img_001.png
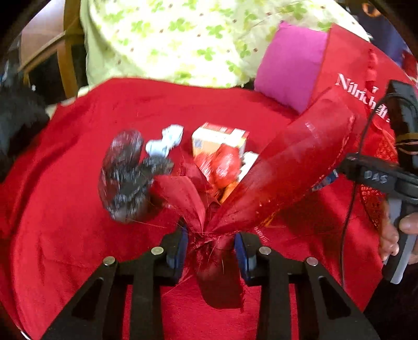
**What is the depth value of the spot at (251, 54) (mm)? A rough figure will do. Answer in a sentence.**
The estimated depth of the spot at (251, 54) from the camera is 613 mm.

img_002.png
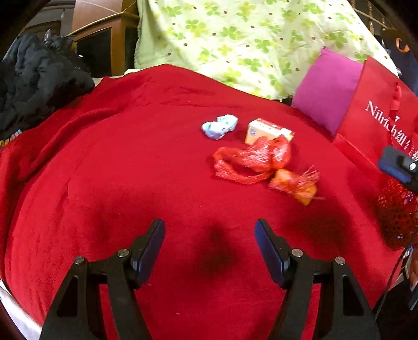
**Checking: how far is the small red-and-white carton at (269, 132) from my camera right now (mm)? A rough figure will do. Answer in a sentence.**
From where the picture was taken, the small red-and-white carton at (269, 132) is about 263 mm away.

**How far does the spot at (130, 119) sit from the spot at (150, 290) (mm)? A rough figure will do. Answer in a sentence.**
The distance separating the spot at (150, 290) and the spot at (130, 119) is roughly 370 mm.

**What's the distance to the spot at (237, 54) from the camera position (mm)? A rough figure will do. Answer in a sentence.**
In this image, the depth of the spot at (237, 54) is roughly 674 mm.

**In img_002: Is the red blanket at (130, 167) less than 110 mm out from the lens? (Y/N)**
N

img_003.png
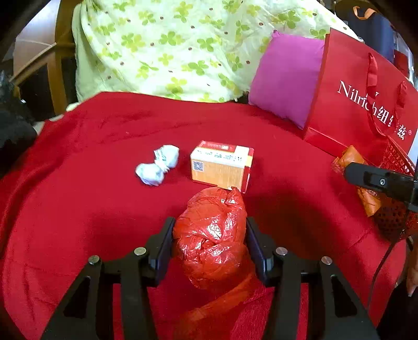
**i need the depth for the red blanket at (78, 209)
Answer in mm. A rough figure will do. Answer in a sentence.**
The camera sees the red blanket at (78, 209) at a depth of 187 mm.

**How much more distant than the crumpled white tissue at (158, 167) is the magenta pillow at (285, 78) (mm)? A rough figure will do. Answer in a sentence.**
The magenta pillow at (285, 78) is farther from the camera than the crumpled white tissue at (158, 167) by 185 mm.

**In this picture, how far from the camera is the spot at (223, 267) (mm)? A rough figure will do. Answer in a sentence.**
Looking through the camera, the spot at (223, 267) is about 85 mm away.

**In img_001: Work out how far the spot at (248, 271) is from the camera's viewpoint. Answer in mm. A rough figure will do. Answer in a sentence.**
The photo places the spot at (248, 271) at a depth of 68 mm.

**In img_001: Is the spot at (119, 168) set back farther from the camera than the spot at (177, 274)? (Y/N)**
Y

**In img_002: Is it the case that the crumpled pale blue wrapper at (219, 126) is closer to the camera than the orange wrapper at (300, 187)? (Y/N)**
N

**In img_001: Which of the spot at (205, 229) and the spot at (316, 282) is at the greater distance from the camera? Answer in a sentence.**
Of the spot at (205, 229) and the spot at (316, 282), the one farther from the camera is the spot at (205, 229).

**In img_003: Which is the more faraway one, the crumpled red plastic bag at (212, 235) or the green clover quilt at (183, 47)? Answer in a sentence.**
Checking the crumpled red plastic bag at (212, 235) against the green clover quilt at (183, 47), the farther from the camera turns out to be the green clover quilt.

